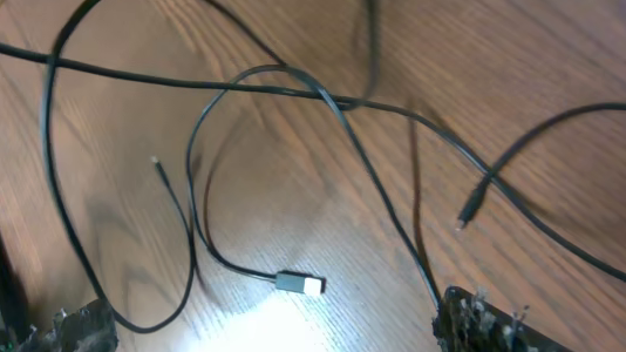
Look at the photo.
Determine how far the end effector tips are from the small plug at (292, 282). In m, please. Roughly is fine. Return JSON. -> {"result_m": 0.23}
